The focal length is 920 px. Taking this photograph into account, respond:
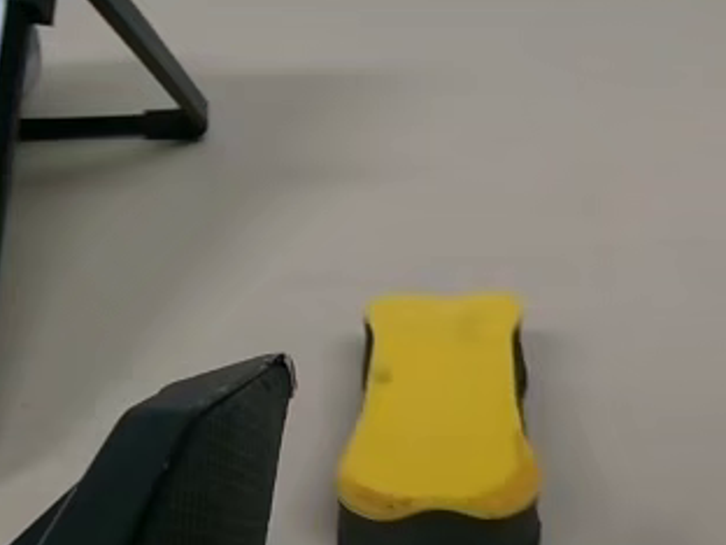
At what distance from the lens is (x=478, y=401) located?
18.2 cm

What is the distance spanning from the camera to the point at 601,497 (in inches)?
6.90

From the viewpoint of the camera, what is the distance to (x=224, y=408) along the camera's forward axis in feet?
0.275

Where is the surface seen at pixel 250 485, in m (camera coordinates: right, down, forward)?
(-0.011, 0.021, 0.091)

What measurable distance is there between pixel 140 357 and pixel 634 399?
0.114 meters

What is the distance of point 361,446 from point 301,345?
0.167 ft

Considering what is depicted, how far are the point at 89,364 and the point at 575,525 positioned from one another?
118 mm

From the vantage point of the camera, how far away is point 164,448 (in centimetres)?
7.5

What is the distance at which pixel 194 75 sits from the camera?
0.369 m

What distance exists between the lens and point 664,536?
165 mm

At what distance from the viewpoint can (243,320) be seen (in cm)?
23.3

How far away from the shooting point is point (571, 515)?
17.2 centimetres

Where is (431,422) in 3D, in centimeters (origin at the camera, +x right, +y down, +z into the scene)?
(1.4, 2.9, 17.8)

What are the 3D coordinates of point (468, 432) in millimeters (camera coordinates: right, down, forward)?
(20, 31, 175)

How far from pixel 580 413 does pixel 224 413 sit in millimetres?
127

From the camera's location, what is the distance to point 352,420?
0.200 meters
